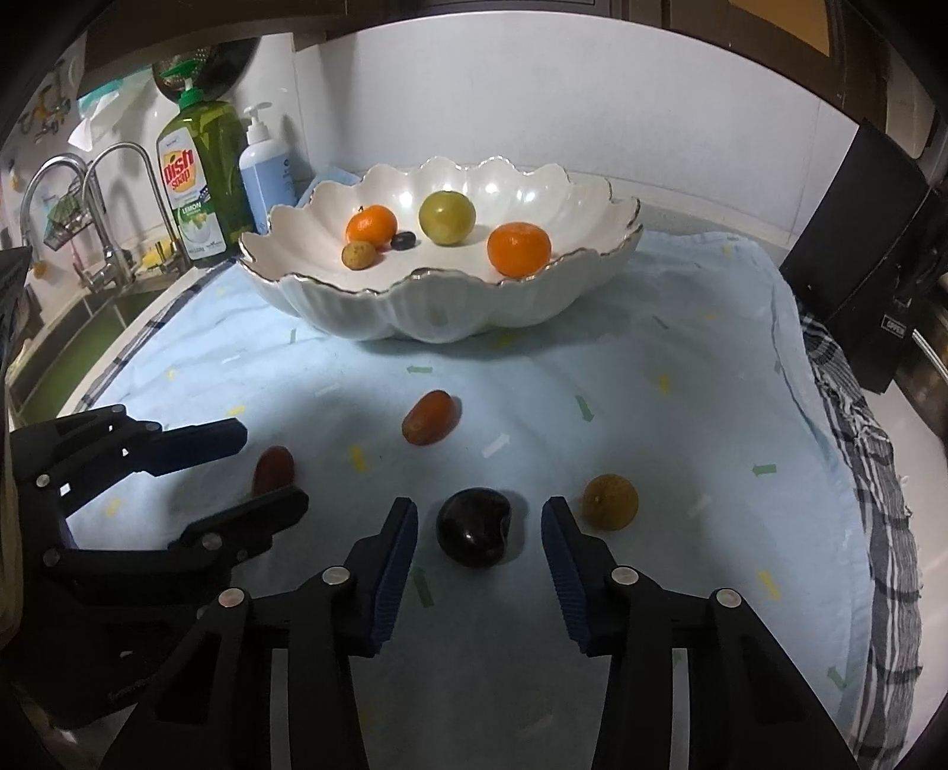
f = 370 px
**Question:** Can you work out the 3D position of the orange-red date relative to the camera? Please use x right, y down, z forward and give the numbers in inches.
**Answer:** [-0.8, 0.2, 6.5]

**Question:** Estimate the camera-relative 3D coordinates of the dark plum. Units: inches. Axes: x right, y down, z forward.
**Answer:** [-0.1, 1.6, 4.7]

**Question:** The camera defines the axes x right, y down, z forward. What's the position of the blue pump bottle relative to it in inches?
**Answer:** [-9.7, -10.8, 11.5]

